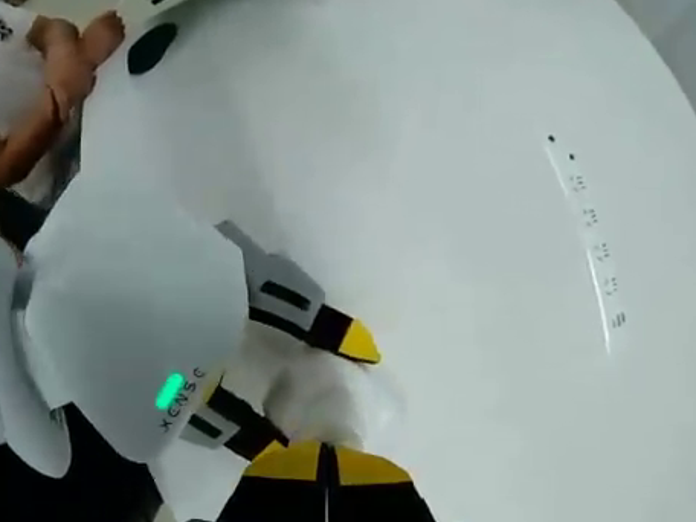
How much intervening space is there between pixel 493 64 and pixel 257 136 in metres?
0.324

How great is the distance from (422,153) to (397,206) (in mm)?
68

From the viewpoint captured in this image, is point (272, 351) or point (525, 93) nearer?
point (272, 351)

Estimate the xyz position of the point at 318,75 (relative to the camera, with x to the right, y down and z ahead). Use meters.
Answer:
(-0.030, -0.225, 0.342)

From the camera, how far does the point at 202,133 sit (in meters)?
0.334

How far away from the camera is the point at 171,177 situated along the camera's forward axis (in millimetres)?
327

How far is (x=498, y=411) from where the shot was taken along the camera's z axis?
282 mm

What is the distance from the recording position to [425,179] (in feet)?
1.046

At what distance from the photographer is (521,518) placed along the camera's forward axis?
25.9 cm

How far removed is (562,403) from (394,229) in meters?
0.274

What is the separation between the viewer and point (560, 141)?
0.327 m

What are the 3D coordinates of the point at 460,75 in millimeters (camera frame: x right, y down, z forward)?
(145, -235, 341)

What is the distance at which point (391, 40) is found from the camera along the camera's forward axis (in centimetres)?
35.1

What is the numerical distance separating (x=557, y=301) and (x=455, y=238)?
0.138m

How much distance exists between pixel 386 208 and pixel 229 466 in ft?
1.043

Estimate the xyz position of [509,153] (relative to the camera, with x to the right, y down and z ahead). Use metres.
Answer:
(0.185, -0.126, 0.323)

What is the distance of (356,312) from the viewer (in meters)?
0.301

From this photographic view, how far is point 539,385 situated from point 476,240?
0.558 feet

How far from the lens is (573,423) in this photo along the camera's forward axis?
27.6cm

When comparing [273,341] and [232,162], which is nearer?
[273,341]

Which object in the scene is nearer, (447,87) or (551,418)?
(551,418)
